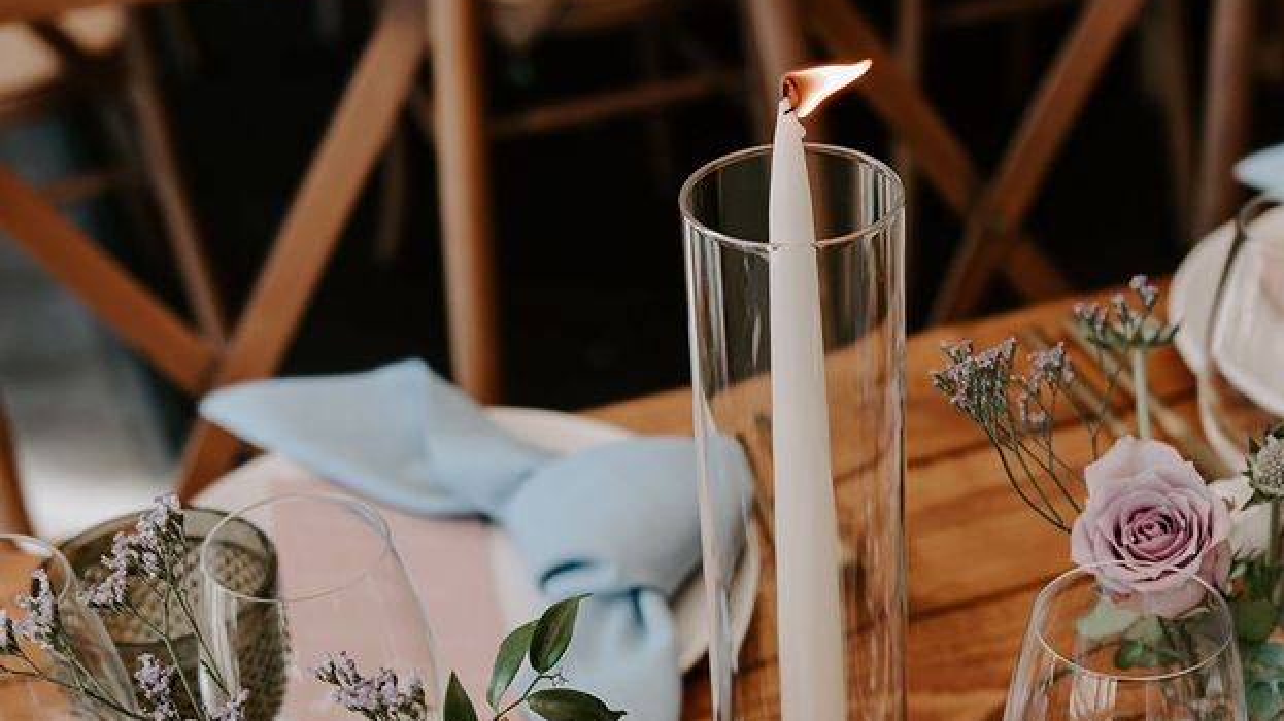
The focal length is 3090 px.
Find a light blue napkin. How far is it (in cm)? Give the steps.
Pixel: (543, 516)
Edges: (271, 380), (679, 672)
Size in the image = √((679 − 271)² + (672 − 380)²) = 502 px
Actual size ≈ 20.8 cm
Distance = focal length × actual size ÷ size in the image = 3090 × 20.8 ÷ 502 = 128.0 cm
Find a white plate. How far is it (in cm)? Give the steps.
Pixel: (503, 557)
Edges: (219, 478), (755, 586)
Size in the image = √((755 − 219)² + (586 − 478)²) = 547 px
Actual size ≈ 23.7 cm
Distance = focal length × actual size ÷ size in the image = 3090 × 23.7 ÷ 547 = 133.9 cm
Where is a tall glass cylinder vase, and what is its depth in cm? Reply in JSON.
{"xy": [804, 614], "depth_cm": 98.4}
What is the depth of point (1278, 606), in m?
1.075
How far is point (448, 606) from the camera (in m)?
1.272
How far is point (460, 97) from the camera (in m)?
1.557
